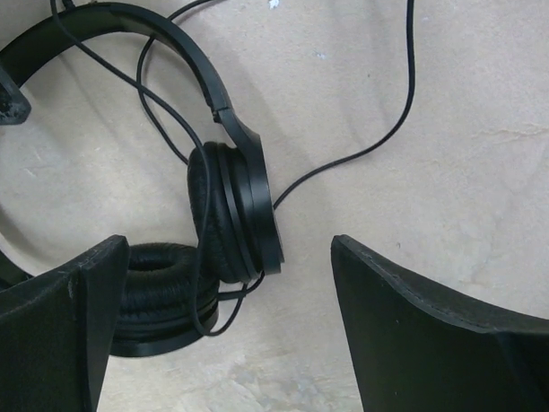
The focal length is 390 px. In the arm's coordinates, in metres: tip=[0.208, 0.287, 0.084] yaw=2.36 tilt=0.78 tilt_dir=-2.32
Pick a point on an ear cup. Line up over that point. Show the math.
Ear cup: pixel (219, 239)
Going straight down, the gripper lands at: (230, 236)
Error right in the picture: about -0.004 m
Error up in the picture: about -0.001 m
Picture right, in the arm's axes = (cos(yaw), sin(yaw)) = (cos(2.36), sin(2.36)) = (-0.710, 0.704)
Picture up, in the arm's axes = (-sin(yaw), cos(yaw)) = (-0.704, -0.710)
Move = error right * picture right + error up * picture up = -0.004 * (-0.710, 0.704) + (-0.001) * (-0.704, -0.710) = (0.004, -0.002) m
Goal = tip + move = (0.208, 0.287) + (0.004, -0.002) = (0.212, 0.285) m
Distance to move = sqrt(0.004^2 + (-0.002)^2) = 0.004 m
Already lined up (within 0.02 m)? 0.004 < 0.02, so yes
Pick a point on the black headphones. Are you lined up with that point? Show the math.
Black headphones: pixel (155, 330)
Going straight down, the gripper lands at: (230, 236)
Error right in the picture: about -0.033 m
Error up in the picture: about -0.042 m
Picture right, in the arm's axes = (cos(yaw), sin(yaw)) = (cos(2.36), sin(2.36)) = (-0.710, 0.704)
Picture up, in the arm's axes = (-sin(yaw), cos(yaw)) = (-0.704, -0.710)
Move = error right * picture right + error up * picture up = -0.033 * (-0.710, 0.704) + (-0.042) * (-0.704, -0.710) = (0.053, 0.007) m
Goal = tip + move = (0.208, 0.287) + (0.053, 0.007) = (0.261, 0.294) m
Distance to move = sqrt(0.053^2 + 0.007^2) = 0.053 m
Lined up (within 0.02 m)? 0.053 >= 0.02, so no
